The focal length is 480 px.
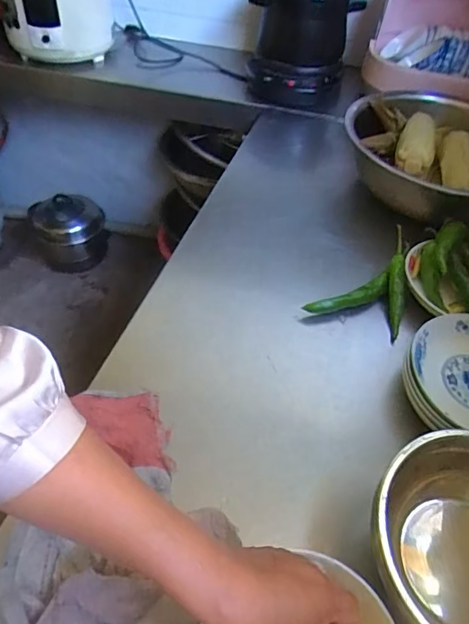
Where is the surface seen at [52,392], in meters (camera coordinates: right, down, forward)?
(-0.110, 0.049, 0.288)

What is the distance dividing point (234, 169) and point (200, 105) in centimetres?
29.1

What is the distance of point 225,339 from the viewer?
0.63 meters

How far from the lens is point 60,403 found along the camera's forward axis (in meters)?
0.29

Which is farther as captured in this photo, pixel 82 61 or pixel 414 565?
pixel 82 61

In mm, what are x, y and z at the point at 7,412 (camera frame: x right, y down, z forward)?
(-126, 56, 265)

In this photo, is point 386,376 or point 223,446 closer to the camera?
point 223,446

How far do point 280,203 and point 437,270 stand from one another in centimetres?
32.0

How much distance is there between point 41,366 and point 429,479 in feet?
1.22

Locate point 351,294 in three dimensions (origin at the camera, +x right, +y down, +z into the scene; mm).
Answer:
(168, -25, 684)

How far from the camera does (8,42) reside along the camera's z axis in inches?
46.40

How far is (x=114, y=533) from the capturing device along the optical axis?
11.29 inches

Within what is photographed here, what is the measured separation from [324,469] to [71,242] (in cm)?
132.0

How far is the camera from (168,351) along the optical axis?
1.995 ft

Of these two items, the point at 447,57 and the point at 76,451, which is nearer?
the point at 76,451

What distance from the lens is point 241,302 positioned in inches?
26.80

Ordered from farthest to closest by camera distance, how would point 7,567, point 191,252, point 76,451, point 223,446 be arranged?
point 191,252, point 223,446, point 7,567, point 76,451

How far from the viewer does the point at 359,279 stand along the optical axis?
71.9 cm

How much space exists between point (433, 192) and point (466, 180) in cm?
14.2

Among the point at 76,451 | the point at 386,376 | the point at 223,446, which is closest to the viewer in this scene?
the point at 76,451

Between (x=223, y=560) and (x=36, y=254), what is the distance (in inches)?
60.11

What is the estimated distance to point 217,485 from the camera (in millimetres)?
498

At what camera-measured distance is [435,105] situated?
37.93 inches
